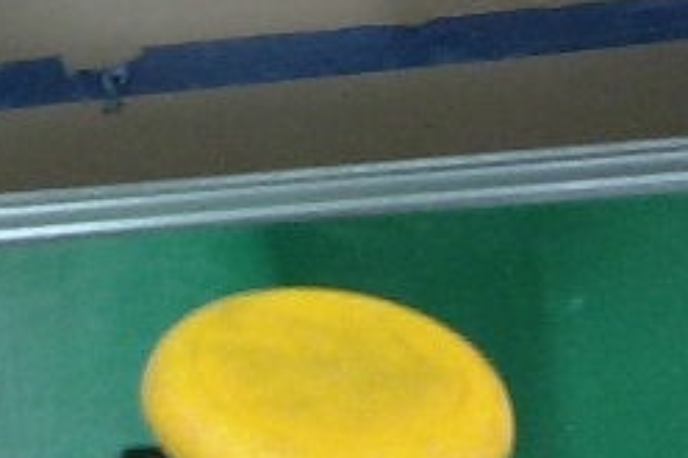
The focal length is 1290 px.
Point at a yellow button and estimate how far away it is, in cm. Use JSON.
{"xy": [325, 406], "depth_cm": 14.5}
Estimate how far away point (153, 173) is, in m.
0.27
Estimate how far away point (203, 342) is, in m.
0.15
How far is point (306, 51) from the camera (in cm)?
26.4
